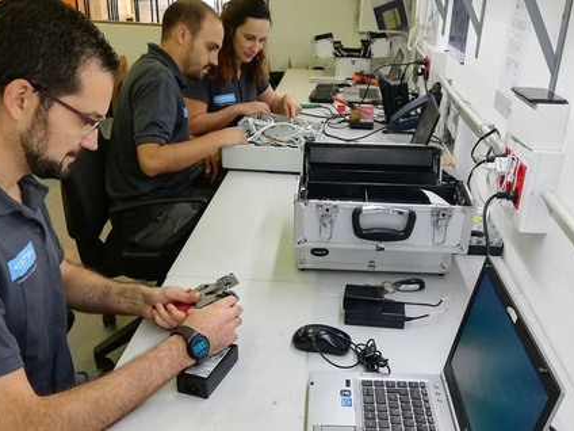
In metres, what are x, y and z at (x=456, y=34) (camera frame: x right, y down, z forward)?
(0.71, -0.76, 2.12)

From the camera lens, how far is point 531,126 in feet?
3.28

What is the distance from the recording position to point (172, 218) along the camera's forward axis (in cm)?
186

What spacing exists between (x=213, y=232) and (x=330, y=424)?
0.81m

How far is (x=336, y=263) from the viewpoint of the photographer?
4.32 feet

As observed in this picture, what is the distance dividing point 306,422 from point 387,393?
0.52ft

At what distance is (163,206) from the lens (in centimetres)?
189

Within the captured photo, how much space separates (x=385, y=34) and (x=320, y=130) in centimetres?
159

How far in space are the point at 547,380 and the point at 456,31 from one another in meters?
1.88

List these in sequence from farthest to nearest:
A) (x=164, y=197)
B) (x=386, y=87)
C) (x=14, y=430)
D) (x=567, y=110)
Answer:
(x=386, y=87) > (x=164, y=197) > (x=567, y=110) > (x=14, y=430)

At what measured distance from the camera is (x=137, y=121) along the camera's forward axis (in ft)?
5.84

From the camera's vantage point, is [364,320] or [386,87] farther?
[386,87]

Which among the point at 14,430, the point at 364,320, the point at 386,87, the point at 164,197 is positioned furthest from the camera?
the point at 386,87

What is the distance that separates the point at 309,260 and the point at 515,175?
1.77 feet

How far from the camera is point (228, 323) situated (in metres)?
1.06

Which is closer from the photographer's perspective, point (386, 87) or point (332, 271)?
point (332, 271)

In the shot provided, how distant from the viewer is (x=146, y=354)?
3.20ft

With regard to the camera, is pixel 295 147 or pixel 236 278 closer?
pixel 236 278

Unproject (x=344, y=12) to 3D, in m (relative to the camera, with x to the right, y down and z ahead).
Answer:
(0.47, -1.63, 4.13)

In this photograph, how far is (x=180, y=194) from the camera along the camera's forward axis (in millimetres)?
1999

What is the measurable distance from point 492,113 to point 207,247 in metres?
0.93

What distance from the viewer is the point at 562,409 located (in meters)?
0.91

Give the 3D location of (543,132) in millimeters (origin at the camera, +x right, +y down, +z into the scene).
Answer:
(506, -164, 985)
